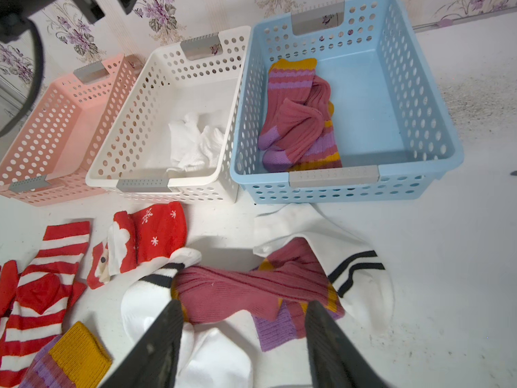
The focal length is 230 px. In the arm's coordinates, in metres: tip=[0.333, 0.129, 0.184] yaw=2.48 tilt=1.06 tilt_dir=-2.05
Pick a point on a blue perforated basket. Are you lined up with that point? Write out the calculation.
Blue perforated basket: pixel (406, 189)
Spot straight below the gripper: (291, 329)
Offset right in the image ≈ 0.136 m
Offset up in the image ≈ 0.117 m
Image right, in the arm's axes = (cos(yaw), sin(yaw)) = (cos(2.48), sin(2.48)) = (-0.789, 0.614)
Image up, in the arm's axes = (-sin(yaw), cos(yaw)) = (-0.614, -0.789)
Move = offset right * image right + offset up * image up = 0.136 * (-0.789, 0.614) + 0.117 * (-0.614, -0.789) = (-0.179, -0.009) m
Goal = tip + move = (0.333, 0.129) + (-0.179, -0.009) = (0.154, 0.120) m
Distance to move = sqrt((-0.179)^2 + (-0.009)^2) = 0.179 m
Lined up (within 0.02 m)? 0.179 >= 0.02, so no
